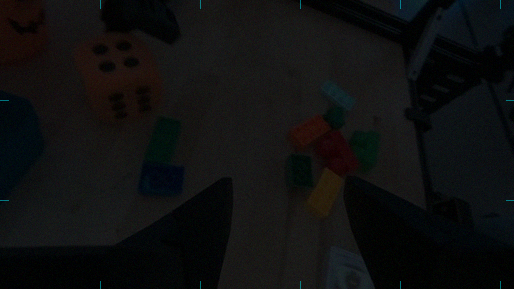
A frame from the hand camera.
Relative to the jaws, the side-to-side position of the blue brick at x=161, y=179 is 126 mm to the left.
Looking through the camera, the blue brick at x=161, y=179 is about 320 mm away.
